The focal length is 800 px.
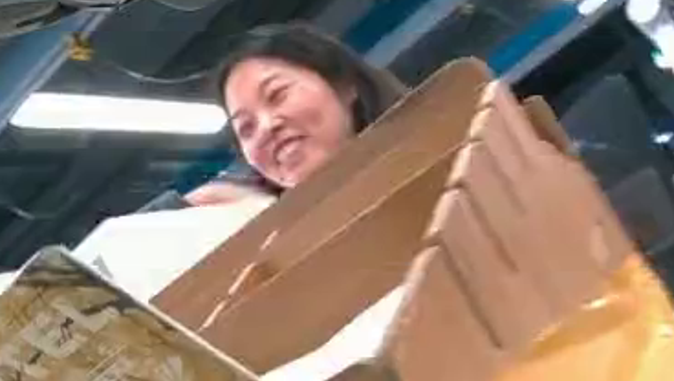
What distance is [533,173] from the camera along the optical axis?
19.1 cm

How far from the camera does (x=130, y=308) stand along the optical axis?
109 mm

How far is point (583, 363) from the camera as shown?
0.496 feet

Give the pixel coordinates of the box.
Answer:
(449, 242)

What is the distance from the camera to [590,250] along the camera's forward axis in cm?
19.5

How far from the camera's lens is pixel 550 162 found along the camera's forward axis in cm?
20.7

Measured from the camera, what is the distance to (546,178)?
0.648 ft
